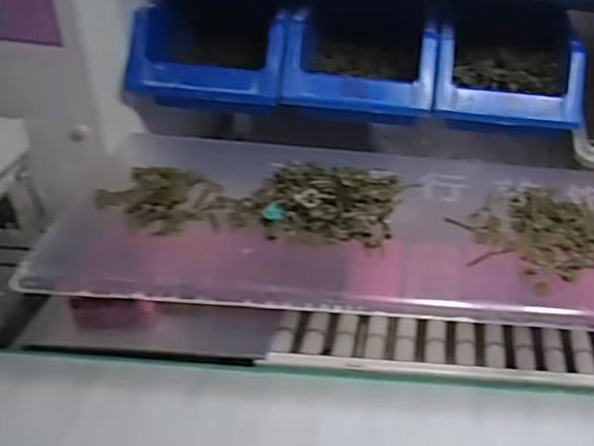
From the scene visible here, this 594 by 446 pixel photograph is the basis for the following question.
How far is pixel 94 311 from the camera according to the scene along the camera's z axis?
54.7 cm

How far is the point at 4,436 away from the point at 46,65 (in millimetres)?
276

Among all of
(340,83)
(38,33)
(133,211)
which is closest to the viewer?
(133,211)

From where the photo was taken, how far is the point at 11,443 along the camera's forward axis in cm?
45.4

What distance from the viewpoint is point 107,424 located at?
45.3cm

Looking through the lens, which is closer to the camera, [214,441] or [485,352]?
[214,441]

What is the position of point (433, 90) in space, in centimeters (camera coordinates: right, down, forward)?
(11.3, -10.9, 51.4)

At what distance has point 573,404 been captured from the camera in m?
0.422

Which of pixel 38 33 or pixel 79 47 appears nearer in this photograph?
pixel 79 47

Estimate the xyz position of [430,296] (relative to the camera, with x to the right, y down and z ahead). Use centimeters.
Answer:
(10.9, 5.9, 50.8)

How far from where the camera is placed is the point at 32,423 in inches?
18.21

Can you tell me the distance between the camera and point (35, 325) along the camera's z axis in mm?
543

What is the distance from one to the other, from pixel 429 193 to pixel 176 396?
8.72 inches

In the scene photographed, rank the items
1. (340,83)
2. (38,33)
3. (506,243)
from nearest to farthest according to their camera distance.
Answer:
(506,243) < (340,83) < (38,33)

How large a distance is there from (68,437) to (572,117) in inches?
16.48

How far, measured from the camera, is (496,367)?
472 millimetres

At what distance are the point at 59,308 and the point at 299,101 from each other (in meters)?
0.237

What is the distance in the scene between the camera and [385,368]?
1.558ft

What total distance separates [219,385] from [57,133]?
0.844ft

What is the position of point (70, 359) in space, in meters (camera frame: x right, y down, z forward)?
(-0.148, 0.093, 0.510)

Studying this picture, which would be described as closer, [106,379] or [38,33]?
[106,379]

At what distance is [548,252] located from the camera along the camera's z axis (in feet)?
1.339

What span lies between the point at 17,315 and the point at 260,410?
21.6 centimetres
